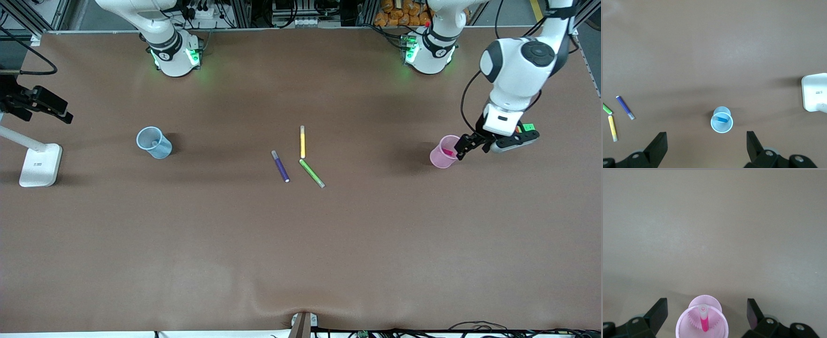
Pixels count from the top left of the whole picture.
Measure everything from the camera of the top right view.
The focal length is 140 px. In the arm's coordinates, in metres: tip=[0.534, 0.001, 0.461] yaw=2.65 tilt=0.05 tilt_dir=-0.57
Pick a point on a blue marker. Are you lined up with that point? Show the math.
Blue marker: pixel (722, 119)
Where the gripper would land: (717, 86)
Error right in the picture: about 0.017 m
Error up in the picture: about -0.143 m
Picture right, in the arm's axes = (cos(yaw), sin(yaw)) = (cos(2.65), sin(2.65)) = (-0.882, 0.472)
Picture up, in the arm's axes = (-sin(yaw), cos(yaw)) = (-0.472, -0.882)
Move = error right * picture right + error up * picture up = 0.017 * (-0.882, 0.472) + (-0.143) * (-0.472, -0.882) = (0.053, 0.134) m
Goal = tip + move = (0.534, 0.001) + (0.053, 0.134) = (0.587, 0.135) m
Length of the move = sqrt(0.053^2 + 0.134^2) = 0.144 m
Lined up (within 0.02 m)? 0.144 >= 0.02, so no
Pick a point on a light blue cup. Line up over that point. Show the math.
Light blue cup: pixel (722, 128)
Where the gripper would land: (717, 86)
Error right in the picture: about 0.017 m
Error up in the picture: about -0.174 m
Picture right, in the arm's axes = (cos(yaw), sin(yaw)) = (cos(2.65), sin(2.65)) = (-0.882, 0.472)
Picture up, in the arm's axes = (-sin(yaw), cos(yaw)) = (-0.472, -0.882)
Move = error right * picture right + error up * picture up = 0.017 * (-0.882, 0.472) + (-0.174) * (-0.472, -0.882) = (0.067, 0.161) m
Goal = tip + move = (0.534, 0.001) + (0.067, 0.161) = (0.601, 0.162) m
Length of the move = sqrt(0.067^2 + 0.161^2) = 0.174 m
Lined up before moving (within 0.02 m)? 0.174 >= 0.02, so no
